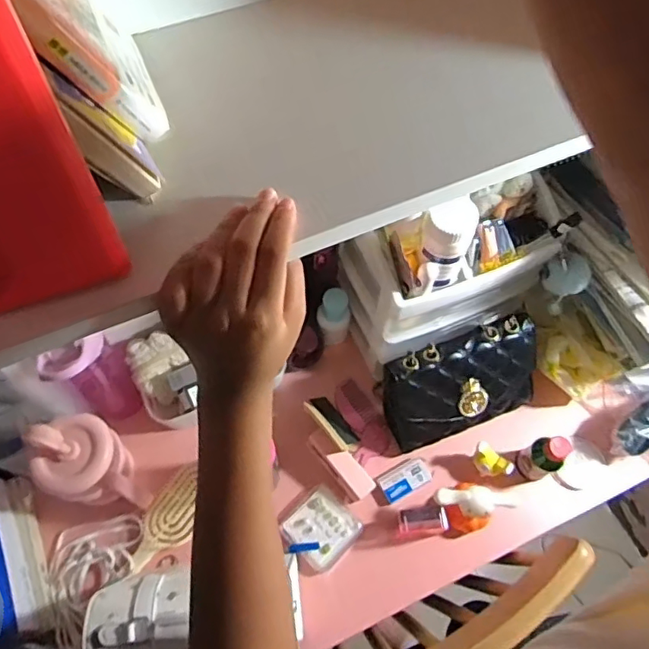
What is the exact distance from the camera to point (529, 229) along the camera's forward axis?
2.266 feet

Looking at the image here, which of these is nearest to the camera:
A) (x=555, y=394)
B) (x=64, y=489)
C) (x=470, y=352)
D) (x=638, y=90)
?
(x=638, y=90)

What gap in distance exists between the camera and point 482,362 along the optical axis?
2.329 ft

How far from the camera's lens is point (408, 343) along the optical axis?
0.709m

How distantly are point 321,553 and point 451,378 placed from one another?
0.277 m

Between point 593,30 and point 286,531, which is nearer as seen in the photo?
point 593,30

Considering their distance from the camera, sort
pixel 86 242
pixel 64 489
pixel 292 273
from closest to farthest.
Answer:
pixel 86 242 < pixel 292 273 < pixel 64 489

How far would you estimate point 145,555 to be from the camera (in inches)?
27.03

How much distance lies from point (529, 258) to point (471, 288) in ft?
0.251

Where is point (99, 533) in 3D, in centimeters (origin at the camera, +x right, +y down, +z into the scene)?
(-28.8, 26.9, 70.3)

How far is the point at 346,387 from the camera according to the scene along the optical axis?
0.801 meters

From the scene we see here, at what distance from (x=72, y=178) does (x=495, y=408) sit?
637 millimetres

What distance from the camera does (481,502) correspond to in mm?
666

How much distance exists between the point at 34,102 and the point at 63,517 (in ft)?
2.148

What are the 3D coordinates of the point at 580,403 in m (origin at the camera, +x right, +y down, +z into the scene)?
(0.373, 0.115, 0.795)

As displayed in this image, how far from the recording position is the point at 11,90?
21.4cm

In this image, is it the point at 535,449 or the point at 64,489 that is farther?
the point at 535,449

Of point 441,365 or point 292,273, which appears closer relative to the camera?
point 292,273

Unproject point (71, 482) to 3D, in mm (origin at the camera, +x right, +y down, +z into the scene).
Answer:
(-289, 181, 625)

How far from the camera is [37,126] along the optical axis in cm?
22.9

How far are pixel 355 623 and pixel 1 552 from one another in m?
0.475

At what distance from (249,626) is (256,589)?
21 millimetres

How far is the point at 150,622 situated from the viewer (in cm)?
49.6
